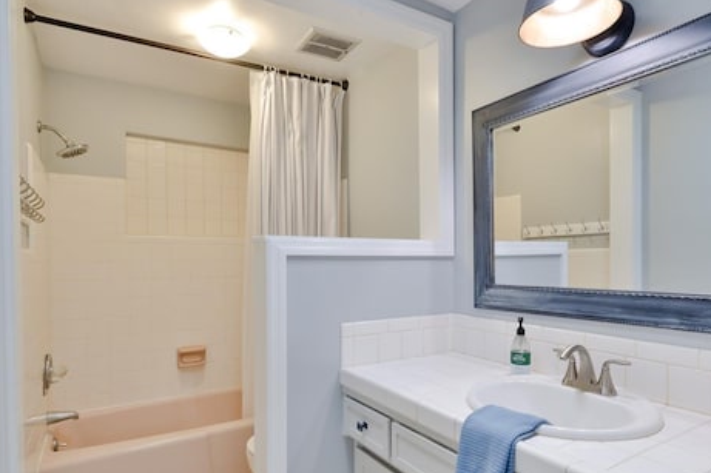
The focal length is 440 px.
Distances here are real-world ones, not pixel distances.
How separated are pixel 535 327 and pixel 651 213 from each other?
0.56 meters

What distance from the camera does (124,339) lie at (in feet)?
9.64

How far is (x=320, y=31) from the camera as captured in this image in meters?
2.32

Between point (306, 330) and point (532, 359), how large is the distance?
868 millimetres

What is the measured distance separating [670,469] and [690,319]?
0.50m

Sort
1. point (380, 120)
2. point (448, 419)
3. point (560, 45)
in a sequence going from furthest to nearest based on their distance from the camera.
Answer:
1. point (380, 120)
2. point (560, 45)
3. point (448, 419)

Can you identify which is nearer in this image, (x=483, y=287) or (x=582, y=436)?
(x=582, y=436)

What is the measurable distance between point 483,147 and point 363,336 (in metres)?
0.95

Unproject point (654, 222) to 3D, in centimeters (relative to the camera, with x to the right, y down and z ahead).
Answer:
(92, -4, 131)

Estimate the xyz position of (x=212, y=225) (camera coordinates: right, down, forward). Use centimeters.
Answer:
(-111, -7, 350)

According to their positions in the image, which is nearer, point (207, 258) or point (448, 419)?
point (448, 419)

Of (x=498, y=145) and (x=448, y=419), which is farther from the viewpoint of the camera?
(x=498, y=145)

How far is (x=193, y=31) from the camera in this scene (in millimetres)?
2394

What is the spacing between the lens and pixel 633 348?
4.30 ft

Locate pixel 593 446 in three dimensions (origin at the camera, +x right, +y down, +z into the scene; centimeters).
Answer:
(55, 48, 96)

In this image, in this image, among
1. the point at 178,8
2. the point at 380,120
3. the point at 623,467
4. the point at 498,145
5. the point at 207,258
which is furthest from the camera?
the point at 207,258

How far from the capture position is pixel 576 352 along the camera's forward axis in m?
1.33

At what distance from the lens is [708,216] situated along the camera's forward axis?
1.18 m

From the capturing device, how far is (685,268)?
1.21 m

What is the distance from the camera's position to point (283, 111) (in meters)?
2.73

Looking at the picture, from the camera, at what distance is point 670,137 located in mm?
1290

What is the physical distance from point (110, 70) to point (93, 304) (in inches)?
57.7

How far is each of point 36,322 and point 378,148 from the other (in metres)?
1.90
